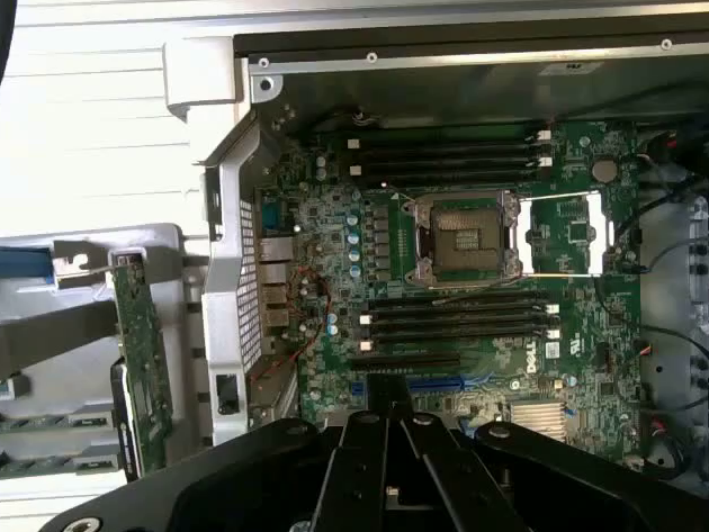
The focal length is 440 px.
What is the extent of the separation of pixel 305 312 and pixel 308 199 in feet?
0.296

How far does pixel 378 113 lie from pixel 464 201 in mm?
99

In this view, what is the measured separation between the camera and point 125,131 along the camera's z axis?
0.372 metres

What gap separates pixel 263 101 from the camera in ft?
0.677

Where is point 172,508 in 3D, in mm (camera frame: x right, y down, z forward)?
(-31, 42, 75)

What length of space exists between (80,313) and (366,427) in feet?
1.009

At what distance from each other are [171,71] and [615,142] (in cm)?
32.9

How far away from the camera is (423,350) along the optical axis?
36.0 cm

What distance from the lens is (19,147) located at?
1.220 ft

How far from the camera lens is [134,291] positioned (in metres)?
0.313

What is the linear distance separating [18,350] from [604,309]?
1.365 ft

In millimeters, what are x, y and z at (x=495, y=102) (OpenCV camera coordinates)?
(97, -112, 305)

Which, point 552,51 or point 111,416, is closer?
point 552,51

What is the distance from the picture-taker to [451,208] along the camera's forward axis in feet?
1.162

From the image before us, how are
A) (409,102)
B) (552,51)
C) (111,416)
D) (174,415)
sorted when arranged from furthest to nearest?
(174,415) > (111,416) > (409,102) > (552,51)

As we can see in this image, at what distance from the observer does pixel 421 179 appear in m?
0.352

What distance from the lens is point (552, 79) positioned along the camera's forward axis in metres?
0.261

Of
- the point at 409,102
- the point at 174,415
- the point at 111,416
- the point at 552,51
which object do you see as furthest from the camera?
the point at 174,415

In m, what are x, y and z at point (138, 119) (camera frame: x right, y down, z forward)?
(-0.182, -0.124, 0.371)

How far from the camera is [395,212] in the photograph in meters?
0.355

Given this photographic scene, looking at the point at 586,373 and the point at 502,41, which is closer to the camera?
the point at 502,41

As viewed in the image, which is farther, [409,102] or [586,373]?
[586,373]

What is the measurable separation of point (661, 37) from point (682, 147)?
0.613 ft
